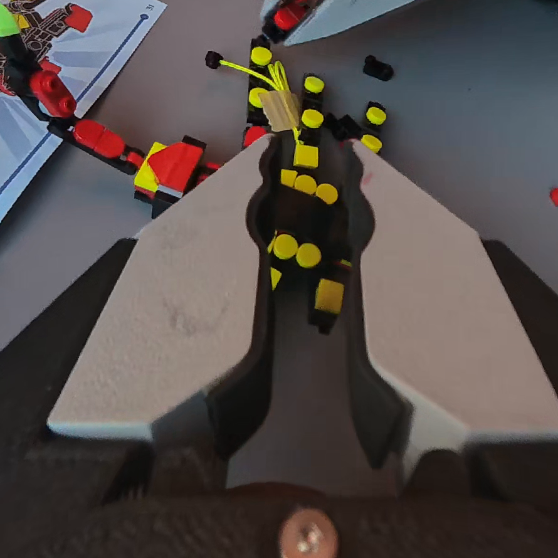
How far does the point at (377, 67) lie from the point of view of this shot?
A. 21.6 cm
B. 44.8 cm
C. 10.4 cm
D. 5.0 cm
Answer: A.
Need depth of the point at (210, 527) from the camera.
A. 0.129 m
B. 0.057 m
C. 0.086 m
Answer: B.
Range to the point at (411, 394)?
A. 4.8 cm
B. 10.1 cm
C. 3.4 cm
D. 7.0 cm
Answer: D.
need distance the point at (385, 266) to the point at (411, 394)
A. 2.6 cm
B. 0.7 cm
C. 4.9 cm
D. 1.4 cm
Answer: A.
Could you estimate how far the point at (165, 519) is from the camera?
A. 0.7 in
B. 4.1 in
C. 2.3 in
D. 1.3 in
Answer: C.
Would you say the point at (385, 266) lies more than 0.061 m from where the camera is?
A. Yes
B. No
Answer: A.
